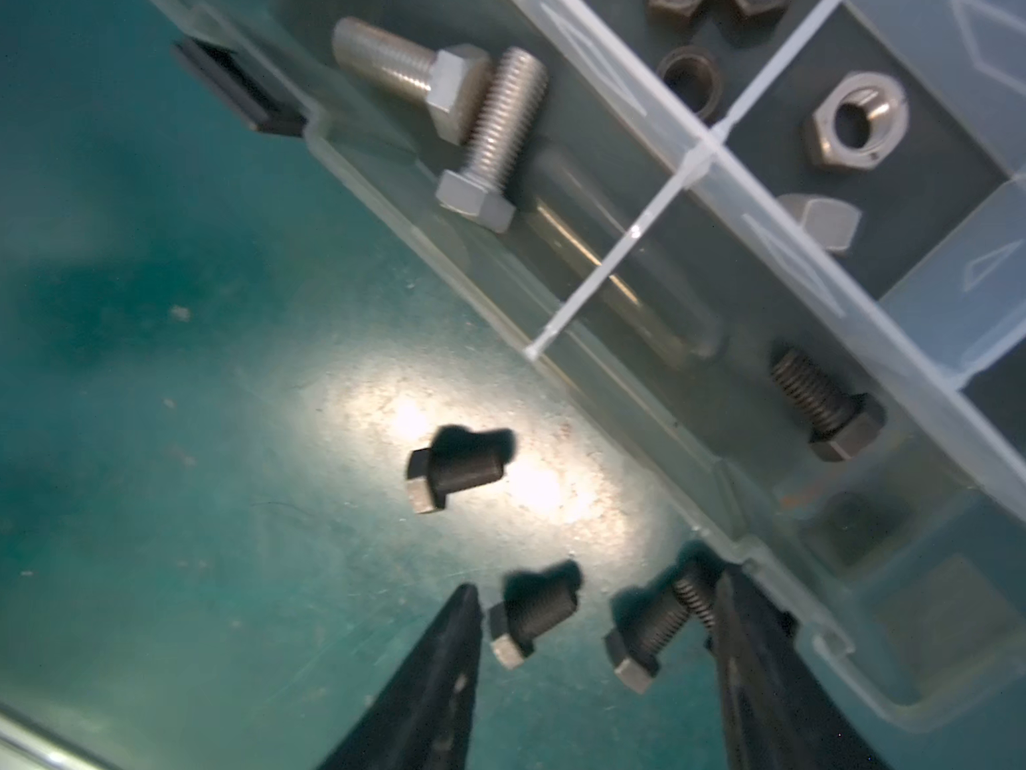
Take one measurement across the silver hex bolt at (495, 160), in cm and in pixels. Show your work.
True size ≈ 4.9 cm
Edges: (467, 217), (543, 64)
Apparent size = √((543 − 467)² + (217 − 64)²) = 171 px
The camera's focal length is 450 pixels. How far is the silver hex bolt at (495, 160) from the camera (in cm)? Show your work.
Distance = focal length × true size ÷ apparent size = 450 × 4.9 ÷ 171 = 12.9 cm
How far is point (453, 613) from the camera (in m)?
0.091
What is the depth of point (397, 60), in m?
0.135
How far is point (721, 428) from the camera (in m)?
0.162
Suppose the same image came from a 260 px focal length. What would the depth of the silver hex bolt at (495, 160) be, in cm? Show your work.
Distance = focal length × true size ÷ apparent size = 260 × 4.9 ÷ 171 = 7.5 cm
